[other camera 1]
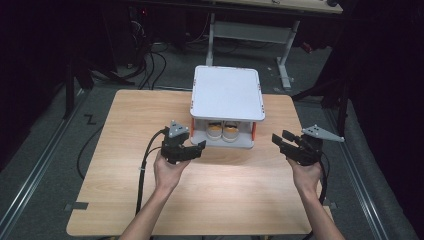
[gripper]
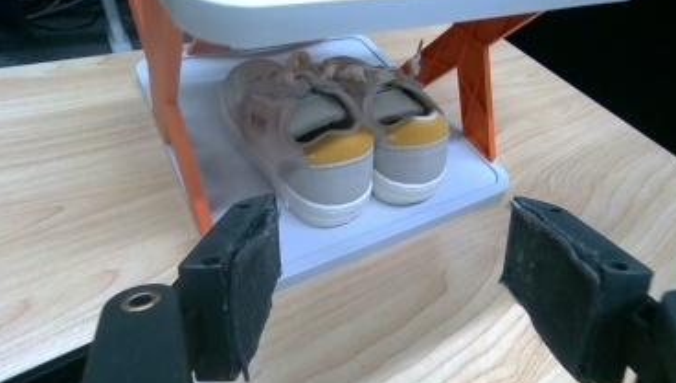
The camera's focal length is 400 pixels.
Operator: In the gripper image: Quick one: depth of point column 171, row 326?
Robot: It's about 60 mm away.
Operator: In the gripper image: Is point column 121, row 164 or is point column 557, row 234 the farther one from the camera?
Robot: Farther: point column 121, row 164
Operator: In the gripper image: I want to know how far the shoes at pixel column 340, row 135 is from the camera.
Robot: Approximately 235 mm.
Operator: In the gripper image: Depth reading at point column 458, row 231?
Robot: Around 295 mm.
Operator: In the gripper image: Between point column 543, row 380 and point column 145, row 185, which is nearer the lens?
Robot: The closer one is point column 543, row 380.
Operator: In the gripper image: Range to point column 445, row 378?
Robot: Estimated at 221 mm.
